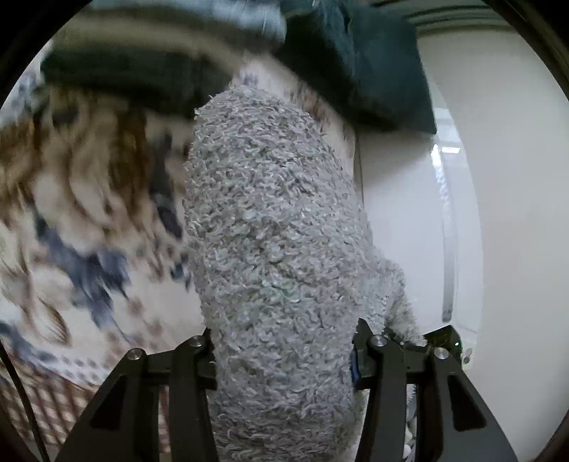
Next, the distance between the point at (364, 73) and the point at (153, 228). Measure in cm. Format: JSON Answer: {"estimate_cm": 77.9}
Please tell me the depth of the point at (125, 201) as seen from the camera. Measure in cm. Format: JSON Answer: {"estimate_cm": 22.5}
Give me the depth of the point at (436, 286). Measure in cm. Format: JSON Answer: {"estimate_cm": 62.4}
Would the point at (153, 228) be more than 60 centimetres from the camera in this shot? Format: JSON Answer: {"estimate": false}
